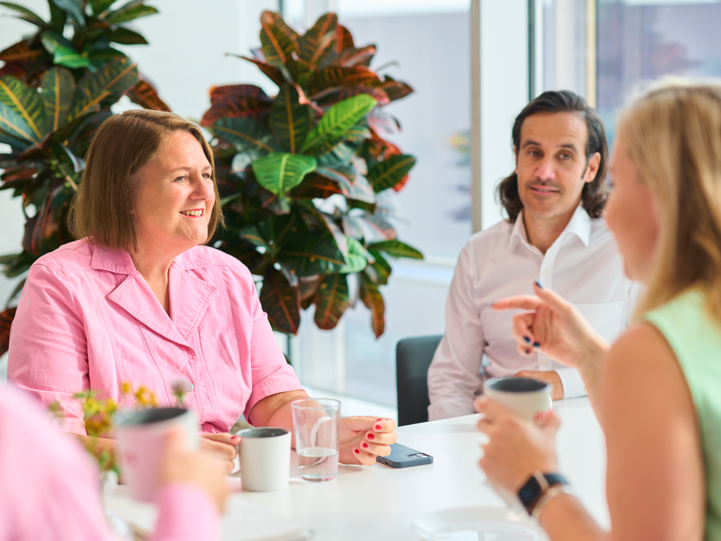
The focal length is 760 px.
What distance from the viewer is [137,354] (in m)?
1.83

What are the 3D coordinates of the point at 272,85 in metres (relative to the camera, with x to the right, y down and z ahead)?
(-0.59, -1.24, 5.15)

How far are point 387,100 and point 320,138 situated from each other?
0.38m

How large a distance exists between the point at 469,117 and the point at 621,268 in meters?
1.92

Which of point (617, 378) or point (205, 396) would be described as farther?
point (205, 396)

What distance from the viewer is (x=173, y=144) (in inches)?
79.9

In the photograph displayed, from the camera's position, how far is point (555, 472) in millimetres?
1076

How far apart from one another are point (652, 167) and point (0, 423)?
2.62 ft

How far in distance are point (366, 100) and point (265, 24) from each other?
574 millimetres

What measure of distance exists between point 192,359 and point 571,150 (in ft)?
4.98

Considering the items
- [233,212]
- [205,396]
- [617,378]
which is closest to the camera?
[617,378]

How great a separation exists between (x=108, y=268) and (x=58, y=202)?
1.11 m

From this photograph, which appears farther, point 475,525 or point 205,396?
point 205,396

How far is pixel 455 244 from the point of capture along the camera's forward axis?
447cm

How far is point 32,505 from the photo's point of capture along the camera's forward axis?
67cm

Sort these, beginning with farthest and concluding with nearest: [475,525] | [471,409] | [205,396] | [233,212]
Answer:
[233,212] > [471,409] > [205,396] > [475,525]

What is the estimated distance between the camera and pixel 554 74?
368cm

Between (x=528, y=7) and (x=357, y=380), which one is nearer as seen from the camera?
(x=528, y=7)

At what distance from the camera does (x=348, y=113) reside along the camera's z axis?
3.04 meters

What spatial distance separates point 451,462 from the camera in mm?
1571

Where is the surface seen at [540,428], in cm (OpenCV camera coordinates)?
(28, 25, 121)

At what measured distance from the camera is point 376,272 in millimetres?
3455

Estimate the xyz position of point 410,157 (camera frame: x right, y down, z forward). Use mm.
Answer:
(219, -494, 3332)
